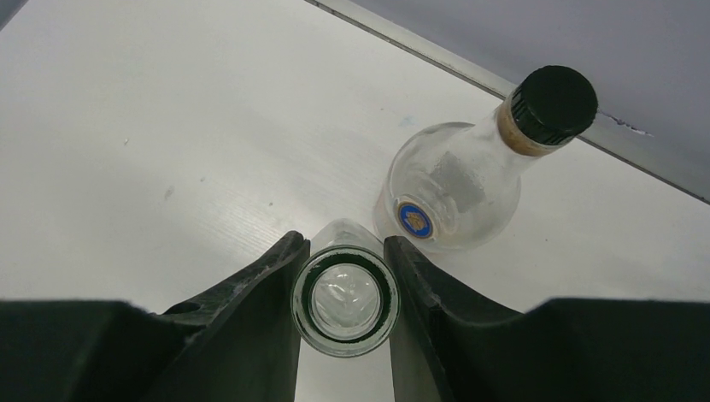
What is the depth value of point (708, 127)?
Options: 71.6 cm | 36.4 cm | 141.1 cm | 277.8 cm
36.4 cm
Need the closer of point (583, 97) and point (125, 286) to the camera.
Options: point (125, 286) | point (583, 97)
point (583, 97)
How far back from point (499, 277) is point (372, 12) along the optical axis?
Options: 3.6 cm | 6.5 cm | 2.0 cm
6.5 cm
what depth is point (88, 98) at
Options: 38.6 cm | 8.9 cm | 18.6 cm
38.6 cm
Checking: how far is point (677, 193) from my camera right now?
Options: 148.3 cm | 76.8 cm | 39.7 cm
39.7 cm
